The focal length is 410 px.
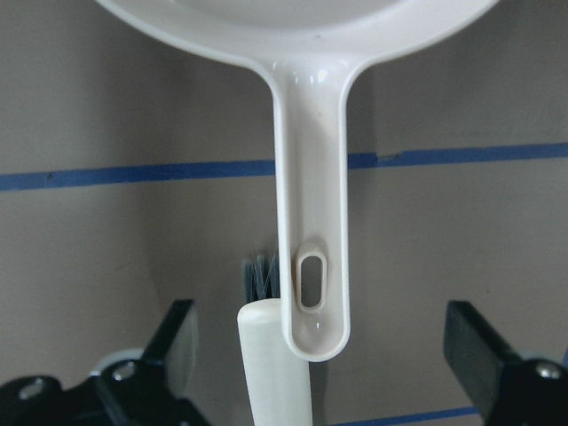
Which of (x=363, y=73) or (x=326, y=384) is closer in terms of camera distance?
(x=363, y=73)

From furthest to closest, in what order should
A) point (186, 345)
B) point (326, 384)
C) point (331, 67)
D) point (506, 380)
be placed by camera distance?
point (326, 384), point (331, 67), point (186, 345), point (506, 380)

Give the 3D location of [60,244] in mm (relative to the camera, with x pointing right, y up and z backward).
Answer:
(-135, -19, -244)

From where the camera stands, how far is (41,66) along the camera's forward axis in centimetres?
21.0

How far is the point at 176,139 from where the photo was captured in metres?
0.232

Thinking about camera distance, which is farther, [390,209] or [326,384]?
[326,384]

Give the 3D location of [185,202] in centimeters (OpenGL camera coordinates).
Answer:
(-6.1, 0.5, -24.5)

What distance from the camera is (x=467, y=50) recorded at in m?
0.236

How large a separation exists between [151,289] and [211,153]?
0.317 ft

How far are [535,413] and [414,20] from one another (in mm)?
200

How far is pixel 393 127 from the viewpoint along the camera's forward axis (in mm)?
246

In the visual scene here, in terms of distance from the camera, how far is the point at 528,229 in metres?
0.283

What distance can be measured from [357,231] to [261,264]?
0.065m

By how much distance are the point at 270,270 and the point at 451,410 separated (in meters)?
0.199

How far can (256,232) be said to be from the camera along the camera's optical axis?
256 mm

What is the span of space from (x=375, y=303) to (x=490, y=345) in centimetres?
18.0

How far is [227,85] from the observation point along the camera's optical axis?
0.734 ft

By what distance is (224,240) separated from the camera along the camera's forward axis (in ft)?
0.838

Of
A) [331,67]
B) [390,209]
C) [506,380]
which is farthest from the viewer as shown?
[390,209]

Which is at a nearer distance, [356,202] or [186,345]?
[186,345]

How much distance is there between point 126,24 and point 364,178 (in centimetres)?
15.6

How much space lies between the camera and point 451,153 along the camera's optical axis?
10.10 inches

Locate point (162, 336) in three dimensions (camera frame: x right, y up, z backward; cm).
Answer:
(-3.4, -3.4, -11.3)
